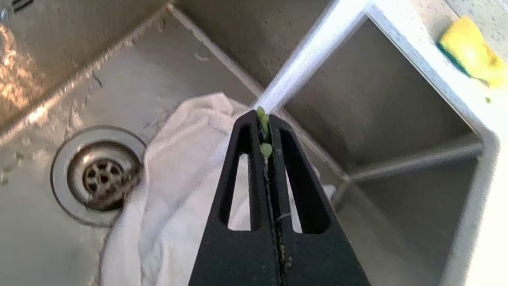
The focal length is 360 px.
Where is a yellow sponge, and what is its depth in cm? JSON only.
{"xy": [471, 52], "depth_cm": 39.4}
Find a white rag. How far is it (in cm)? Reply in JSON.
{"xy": [174, 183], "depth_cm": 45.5}
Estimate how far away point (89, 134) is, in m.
0.435
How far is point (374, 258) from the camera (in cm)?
43.2
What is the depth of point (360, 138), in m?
0.522
